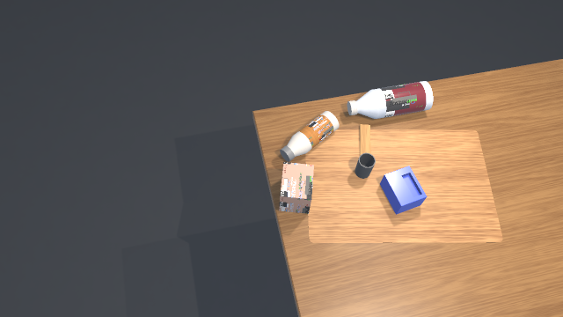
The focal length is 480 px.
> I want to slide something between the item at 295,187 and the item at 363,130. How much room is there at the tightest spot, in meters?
~0.112 m.
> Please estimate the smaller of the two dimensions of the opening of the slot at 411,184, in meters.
~0.019 m.
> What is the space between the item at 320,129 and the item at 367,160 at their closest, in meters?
~0.082 m.
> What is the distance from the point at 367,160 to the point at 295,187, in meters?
~0.176 m.
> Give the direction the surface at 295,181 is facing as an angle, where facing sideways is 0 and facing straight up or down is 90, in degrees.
~90 deg.
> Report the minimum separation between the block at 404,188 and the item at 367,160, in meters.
~0.026 m.
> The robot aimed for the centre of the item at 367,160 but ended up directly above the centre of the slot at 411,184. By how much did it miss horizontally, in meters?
~0.096 m.
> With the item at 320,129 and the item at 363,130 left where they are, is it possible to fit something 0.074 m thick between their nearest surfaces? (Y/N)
N.
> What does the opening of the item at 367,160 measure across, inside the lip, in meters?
~0.029 m.
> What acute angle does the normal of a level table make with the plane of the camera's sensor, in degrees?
~62 deg.
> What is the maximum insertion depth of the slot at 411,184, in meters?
~0.010 m.
